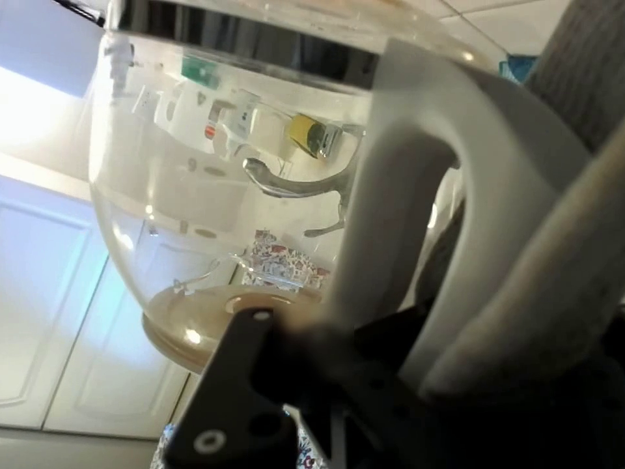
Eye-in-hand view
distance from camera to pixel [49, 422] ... 6.0 ft
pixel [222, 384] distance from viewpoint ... 0.3 ft
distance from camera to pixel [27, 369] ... 5.7 ft
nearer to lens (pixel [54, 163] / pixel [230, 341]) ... pixel [230, 341]
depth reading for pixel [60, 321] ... 5.7 ft
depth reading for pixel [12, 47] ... 4.1 ft
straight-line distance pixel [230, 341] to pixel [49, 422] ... 6.7 ft
